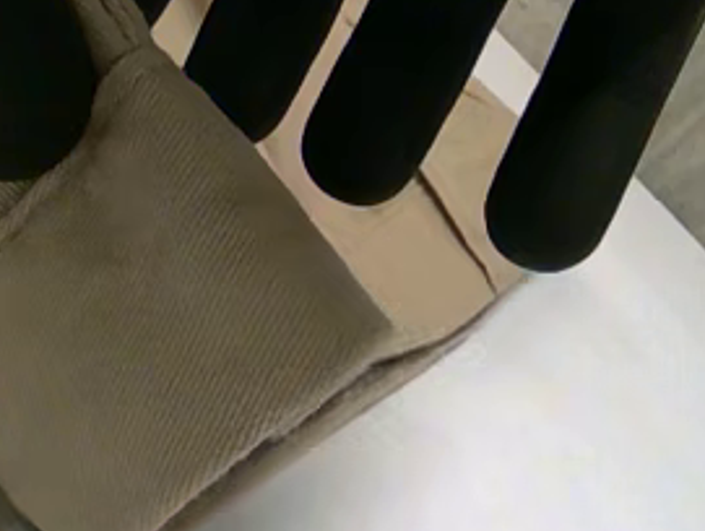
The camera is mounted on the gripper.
[request] Please determine how far apart the spot at [508, 100] and the spot at [508, 55] are. Answer in cm. Round it. Format: JSON
[reply] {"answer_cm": 10}
[request] Please determine how far apart the spot at [329, 454] and the spot at [659, 308] are. Answer in cm. Round it. Format: JSON
[reply] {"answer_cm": 28}
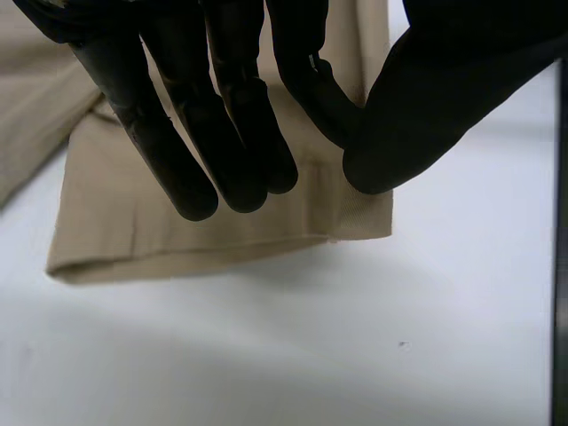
[request] Please determine how far apart the spot at [527, 221] and the spot at [250, 271] are. Answer in cm. Round it. Format: JSON
[reply] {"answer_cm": 28}
[request] Please determine how far apart the spot at [390, 288] and the spot at [116, 352] are. Answer in cm. Round it. Format: JSON
[reply] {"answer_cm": 27}
